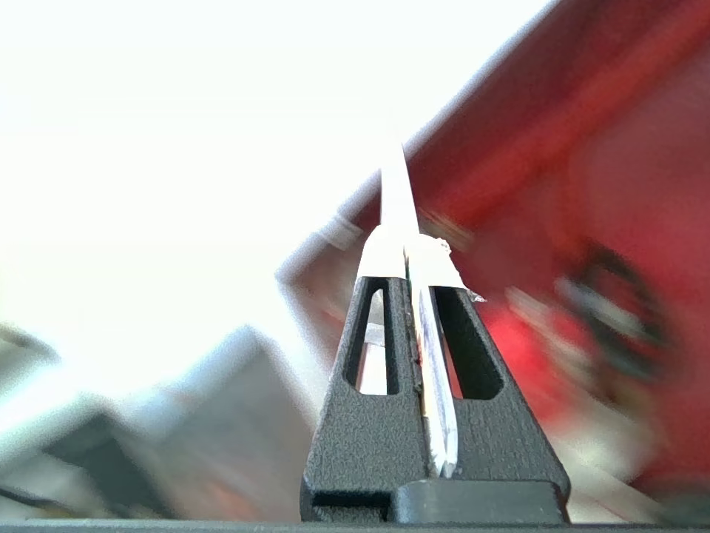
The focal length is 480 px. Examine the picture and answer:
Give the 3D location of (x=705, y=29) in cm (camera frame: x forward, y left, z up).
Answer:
(33.4, -25.1, 16.9)

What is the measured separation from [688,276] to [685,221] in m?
0.047

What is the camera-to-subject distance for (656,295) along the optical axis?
1.356 ft

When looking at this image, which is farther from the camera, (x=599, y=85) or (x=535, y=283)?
(x=535, y=283)

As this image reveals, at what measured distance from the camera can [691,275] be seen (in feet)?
1.280

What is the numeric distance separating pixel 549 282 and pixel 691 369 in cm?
14.0

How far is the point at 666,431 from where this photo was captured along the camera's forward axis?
44.0 centimetres

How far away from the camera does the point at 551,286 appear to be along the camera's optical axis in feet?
1.559

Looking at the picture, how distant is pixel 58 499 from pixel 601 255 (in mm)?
1252

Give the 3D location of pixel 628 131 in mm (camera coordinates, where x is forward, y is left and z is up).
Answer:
(390, -226, 112)

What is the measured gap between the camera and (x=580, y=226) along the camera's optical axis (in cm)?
44.1

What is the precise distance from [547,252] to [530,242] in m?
0.019

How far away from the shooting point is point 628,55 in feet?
1.214

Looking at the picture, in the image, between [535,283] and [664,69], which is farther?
[535,283]

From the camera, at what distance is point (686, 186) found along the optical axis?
1.228 feet

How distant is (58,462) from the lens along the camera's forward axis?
1.137 m

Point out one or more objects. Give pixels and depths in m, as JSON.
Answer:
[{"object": "tall silver-framed fire hydrant cabinet", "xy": [665, 184], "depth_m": 0.384}]
